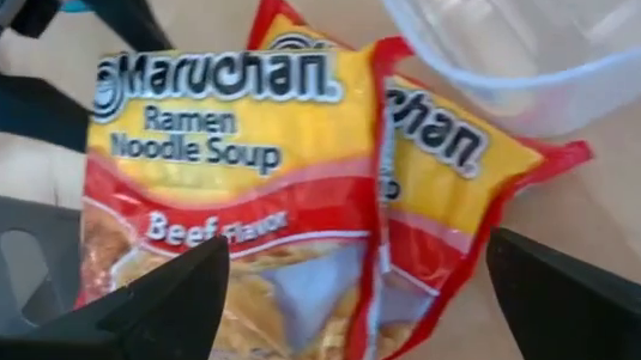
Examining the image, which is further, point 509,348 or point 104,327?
point 509,348

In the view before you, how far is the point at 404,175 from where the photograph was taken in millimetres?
126

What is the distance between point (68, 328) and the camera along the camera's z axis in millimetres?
59

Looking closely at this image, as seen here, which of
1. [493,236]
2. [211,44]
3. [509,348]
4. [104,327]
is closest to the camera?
[104,327]

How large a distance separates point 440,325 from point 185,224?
0.099m

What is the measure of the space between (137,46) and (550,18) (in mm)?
155

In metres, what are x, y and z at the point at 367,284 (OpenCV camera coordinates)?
(0.013, 0.030, 0.110)

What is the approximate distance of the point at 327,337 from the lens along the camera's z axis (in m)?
0.112

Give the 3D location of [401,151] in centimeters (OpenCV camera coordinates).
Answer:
(2.6, -0.9, 12.7)

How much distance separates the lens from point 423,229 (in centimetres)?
12.2

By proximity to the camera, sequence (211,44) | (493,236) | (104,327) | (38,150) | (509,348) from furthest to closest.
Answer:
1. (38,150)
2. (211,44)
3. (509,348)
4. (493,236)
5. (104,327)

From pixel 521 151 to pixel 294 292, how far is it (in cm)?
8.1

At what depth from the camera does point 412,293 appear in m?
0.121

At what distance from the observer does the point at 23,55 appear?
355mm

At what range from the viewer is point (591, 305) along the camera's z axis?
0.070 metres

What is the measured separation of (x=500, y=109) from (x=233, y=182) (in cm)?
10.2

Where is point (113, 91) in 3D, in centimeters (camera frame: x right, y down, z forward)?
(-7.3, -3.1, 13.7)

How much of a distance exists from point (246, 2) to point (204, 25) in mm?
32

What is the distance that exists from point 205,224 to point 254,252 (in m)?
0.019

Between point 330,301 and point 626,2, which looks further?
point 626,2

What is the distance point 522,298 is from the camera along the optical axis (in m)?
0.089

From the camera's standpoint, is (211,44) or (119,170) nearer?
(119,170)

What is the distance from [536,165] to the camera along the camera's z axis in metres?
0.119
